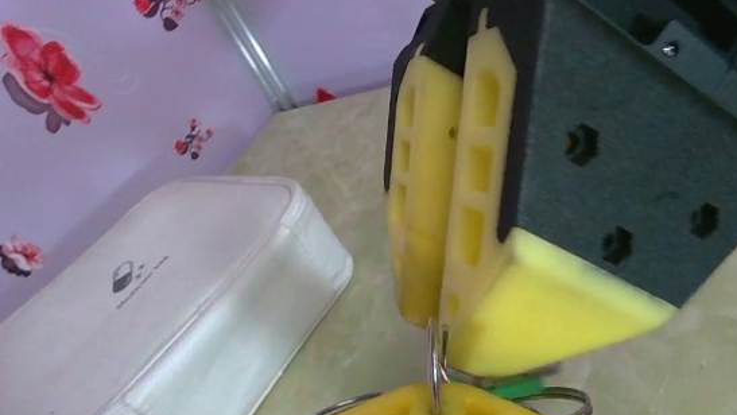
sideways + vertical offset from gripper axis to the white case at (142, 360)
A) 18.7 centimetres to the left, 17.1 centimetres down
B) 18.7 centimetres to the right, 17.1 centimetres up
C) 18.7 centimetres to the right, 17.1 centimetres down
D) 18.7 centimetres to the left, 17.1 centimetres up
A
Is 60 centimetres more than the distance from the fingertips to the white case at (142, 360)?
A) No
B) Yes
B
